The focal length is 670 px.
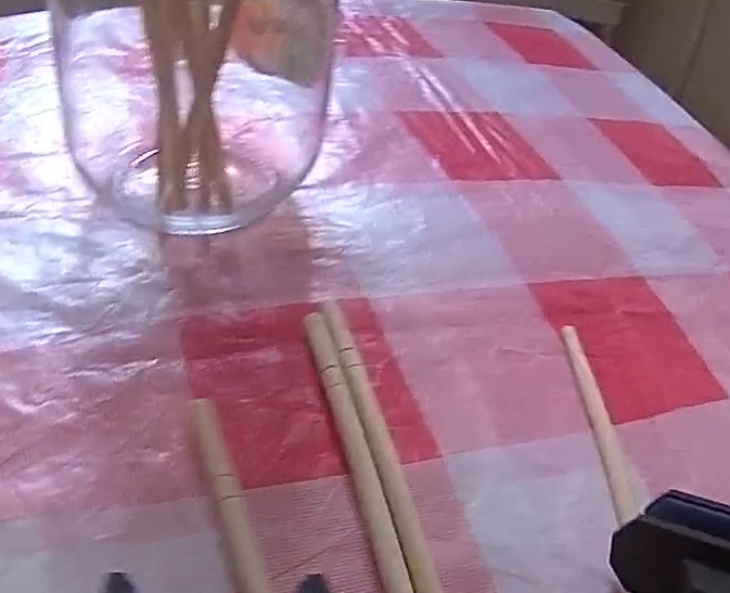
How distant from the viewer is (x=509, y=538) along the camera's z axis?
14.4cm

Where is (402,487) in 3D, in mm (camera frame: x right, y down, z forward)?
(9, 42, 146)

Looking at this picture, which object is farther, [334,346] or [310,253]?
[310,253]

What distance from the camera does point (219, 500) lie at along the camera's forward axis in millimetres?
137

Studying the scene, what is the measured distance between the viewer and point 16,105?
0.252 meters

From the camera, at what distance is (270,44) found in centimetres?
17.2

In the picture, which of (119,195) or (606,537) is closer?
(606,537)

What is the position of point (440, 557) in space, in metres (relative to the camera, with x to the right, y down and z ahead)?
(0.018, 0.055, 0.137)

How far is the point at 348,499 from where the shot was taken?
144 mm

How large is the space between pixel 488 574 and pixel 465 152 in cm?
18.1

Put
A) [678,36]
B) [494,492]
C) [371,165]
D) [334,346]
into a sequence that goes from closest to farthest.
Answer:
1. [494,492]
2. [334,346]
3. [371,165]
4. [678,36]

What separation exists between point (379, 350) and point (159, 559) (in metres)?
0.082

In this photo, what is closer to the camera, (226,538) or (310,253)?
(226,538)

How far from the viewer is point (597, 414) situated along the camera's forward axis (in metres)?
0.179

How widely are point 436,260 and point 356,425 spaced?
0.253 feet

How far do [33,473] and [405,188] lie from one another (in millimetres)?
163

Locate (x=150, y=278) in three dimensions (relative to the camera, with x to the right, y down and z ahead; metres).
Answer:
(-0.061, -0.006, 0.186)

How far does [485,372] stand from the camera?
0.183m

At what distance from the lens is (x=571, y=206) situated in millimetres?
258

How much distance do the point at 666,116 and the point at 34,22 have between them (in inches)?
14.14

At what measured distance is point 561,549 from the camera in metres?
0.145

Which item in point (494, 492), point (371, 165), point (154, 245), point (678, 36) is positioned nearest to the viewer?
point (494, 492)

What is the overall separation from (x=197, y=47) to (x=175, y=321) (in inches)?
2.92
